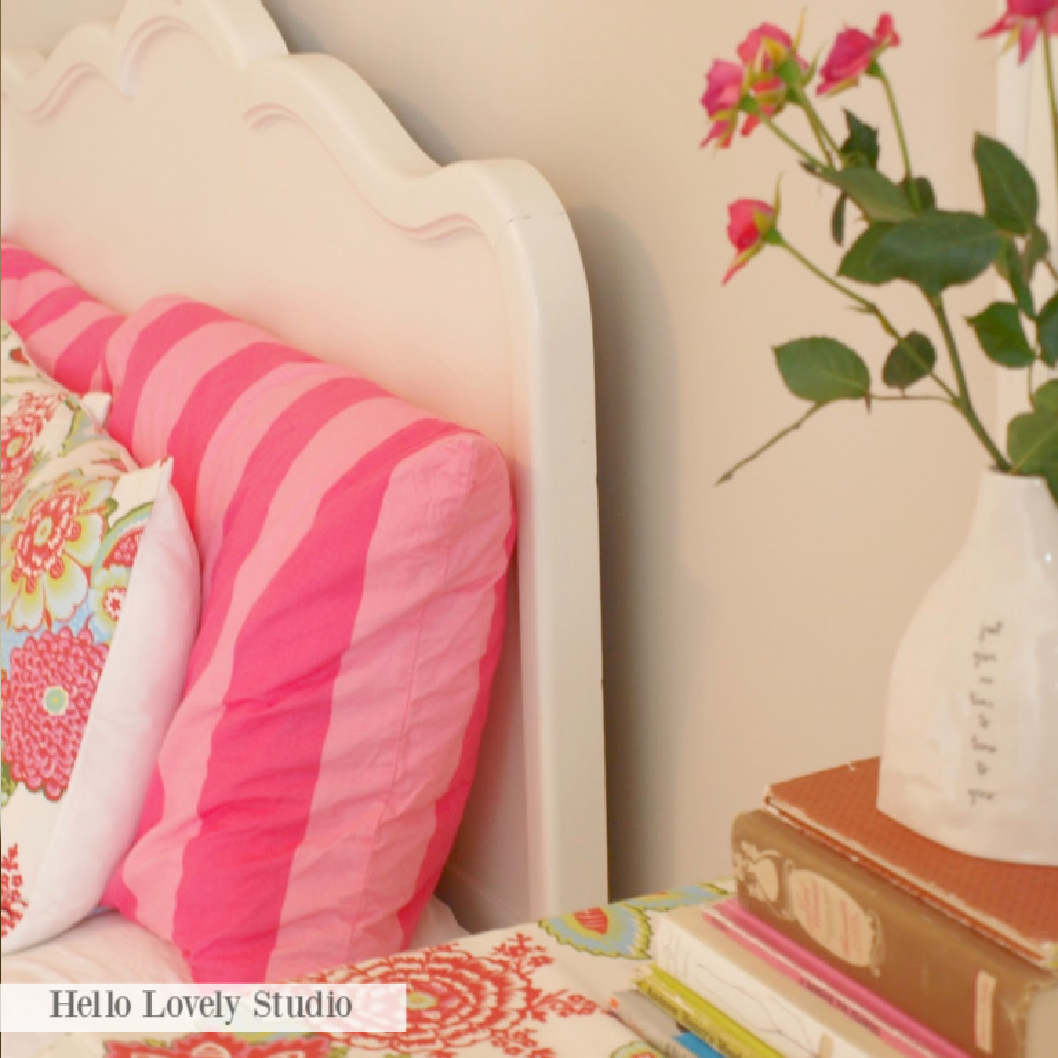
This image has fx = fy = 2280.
Distance of the pink rose at pixel (x=766, y=69) from the lens?
(a) 0.16 m
(b) 0.30 m
(c) 0.98 m
(d) 0.54 m
-> (c) 0.98 m
I want the one farther from the camera, the pink striped pillow at pixel (x=306, y=646) or the green leaf at pixel (x=924, y=251).
(a) the pink striped pillow
(b) the green leaf
-> (a) the pink striped pillow
I'm wondering how far the green leaf at pixel (x=924, y=251) is from the pink striped pillow at pixel (x=306, y=646).
(a) 0.71 m
(b) 1.04 m
-> (a) 0.71 m
